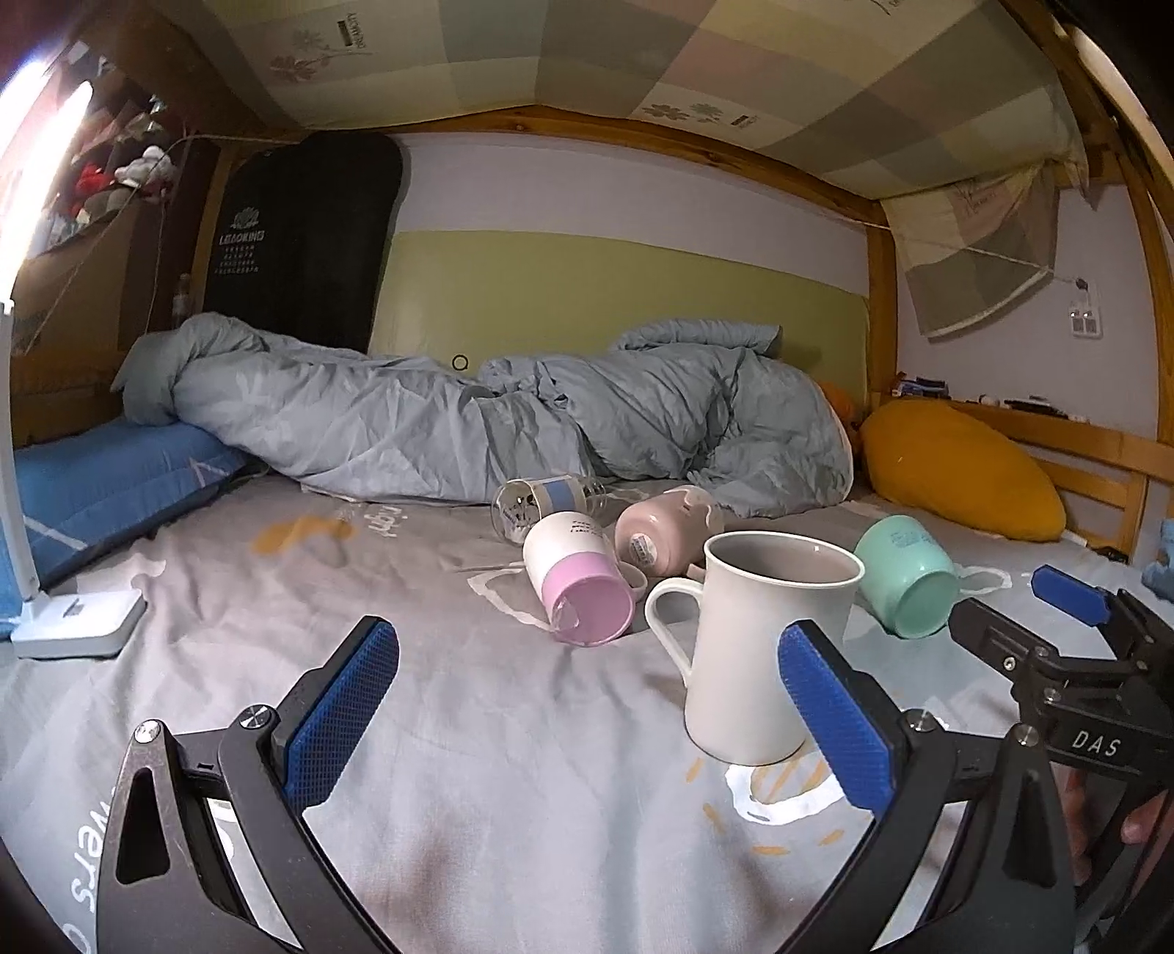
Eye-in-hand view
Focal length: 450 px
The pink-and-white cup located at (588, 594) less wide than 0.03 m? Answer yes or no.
No
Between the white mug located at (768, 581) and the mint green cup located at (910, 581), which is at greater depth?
The mint green cup
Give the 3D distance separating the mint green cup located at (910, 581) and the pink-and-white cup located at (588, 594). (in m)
~0.256 m
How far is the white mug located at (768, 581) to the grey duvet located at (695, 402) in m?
~0.689 m
